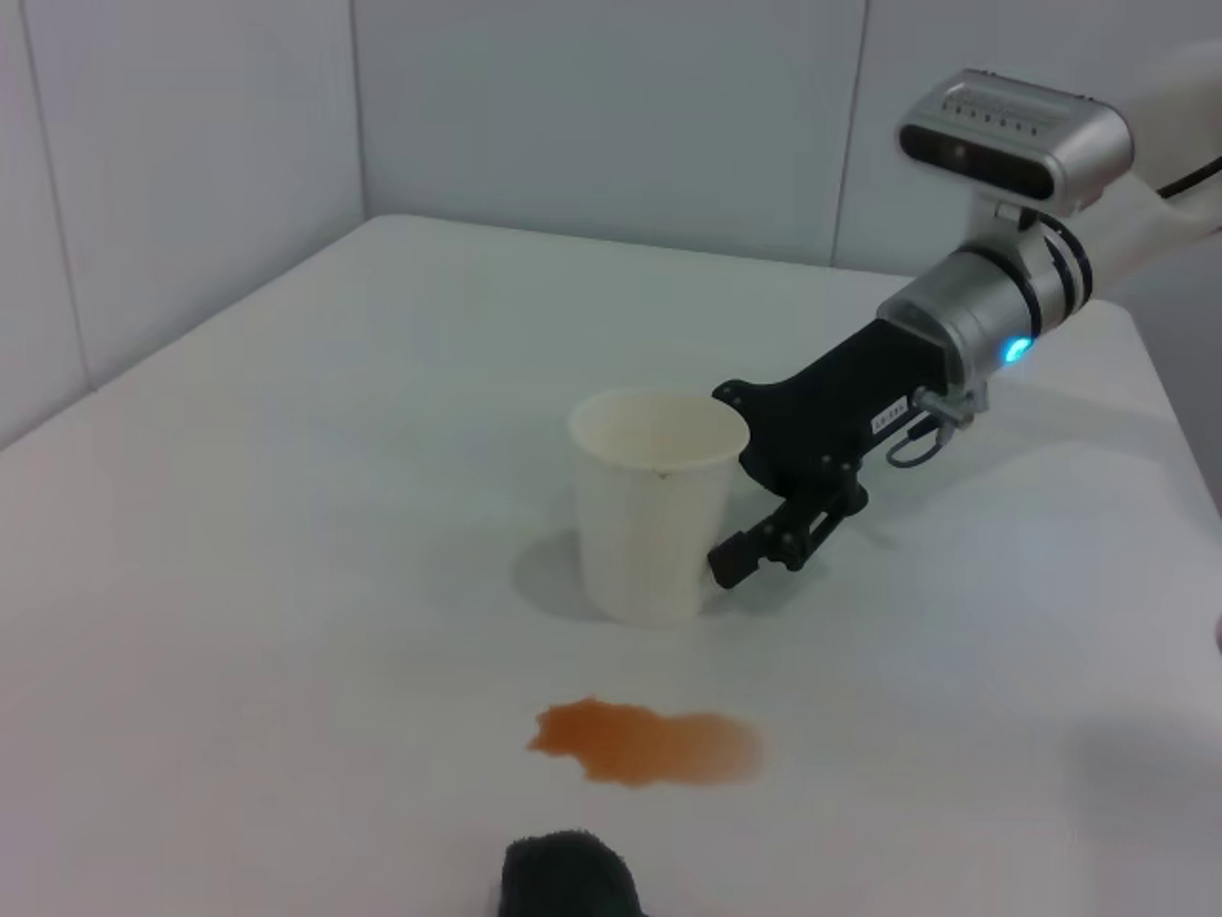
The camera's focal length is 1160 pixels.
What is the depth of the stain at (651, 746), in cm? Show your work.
Physical size ~ 7.9 cm
Endpoints: (538, 732), (760, 761)
Apparent size = sqrt((760 - 538)**2 + (761 - 732)**2) = 224 px
Distance = focal length * physical size / apparent size = 1160 * 7.9 / 224 = 40.9 cm
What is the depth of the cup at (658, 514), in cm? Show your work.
Physical size ~ 9.8 cm
Endpoints: (658, 392), (658, 625)
Apparent size = 625 - 392 = 233 px
Distance = focal length * physical size / apparent size = 1160 * 9.8 / 233 = 48.8 cm
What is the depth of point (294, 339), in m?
0.719
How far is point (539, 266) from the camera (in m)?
0.876
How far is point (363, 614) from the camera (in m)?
0.473
